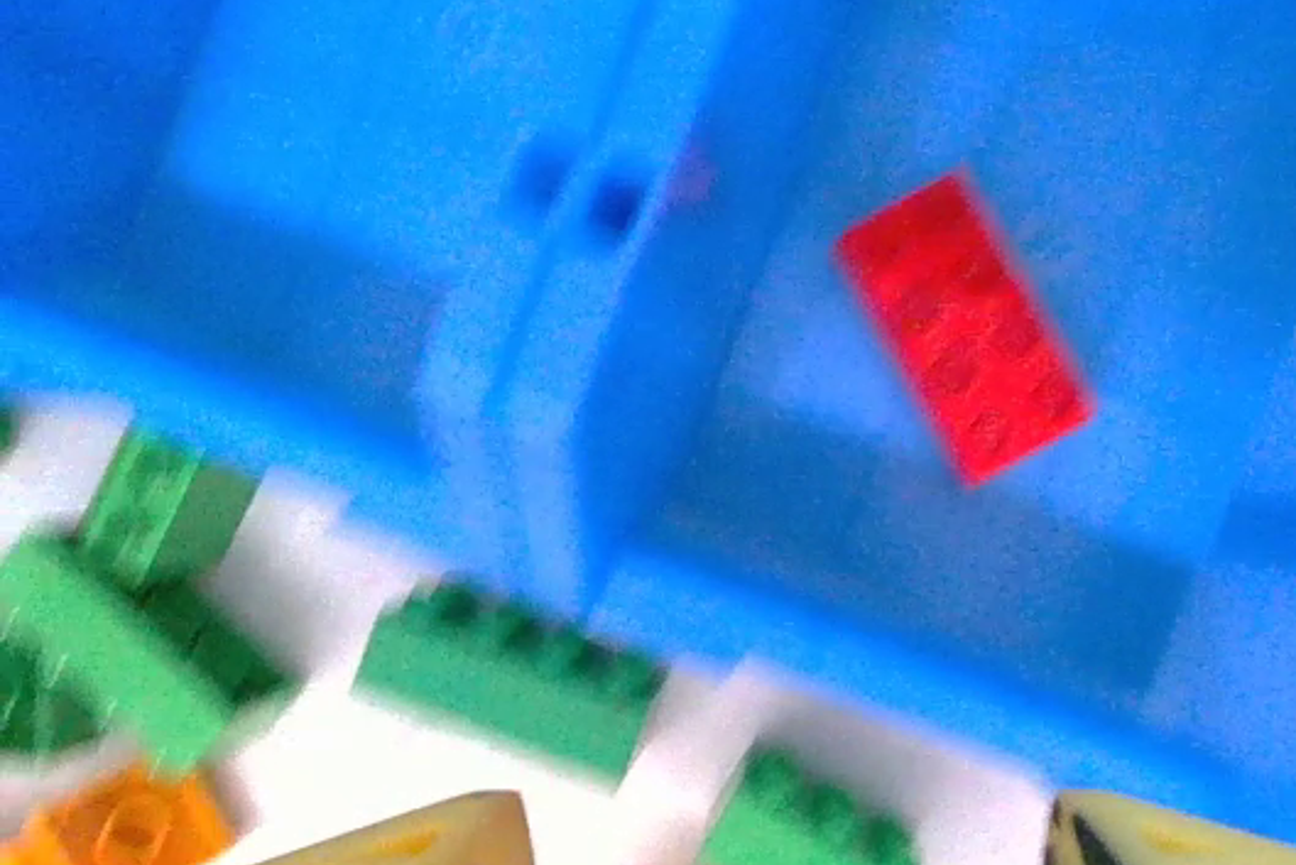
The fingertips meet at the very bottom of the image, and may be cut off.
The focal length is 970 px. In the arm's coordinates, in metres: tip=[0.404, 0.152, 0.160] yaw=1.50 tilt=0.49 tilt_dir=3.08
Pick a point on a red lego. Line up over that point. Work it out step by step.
Red lego: at (993, 376)
Where the gripper would land: (787, 677)
Error right in the image ≈ 0.048 m
Error up in the image ≈ 0.062 m
Image right, in the arm's axes = (cos(yaw), sin(yaw)) = (cos(1.50), sin(1.50)) = (0.071, 0.997)
Image up, in the arm's axes = (-sin(yaw), cos(yaw)) = (-0.997, 0.071)
Move = error right × image right + error up × image up = 0.048 × (0.071, 0.997) + 0.062 × (-0.997, 0.071) = (-0.058, 0.052) m
Goal = tip + move = (0.404, 0.152) + (-0.058, 0.052) = (0.346, 0.204) m
Length of the move = √((-0.058)² + 0.052²) = 0.078 m
Lined up already (within 0.02 m)? 0.078 ≥ 0.02, so no
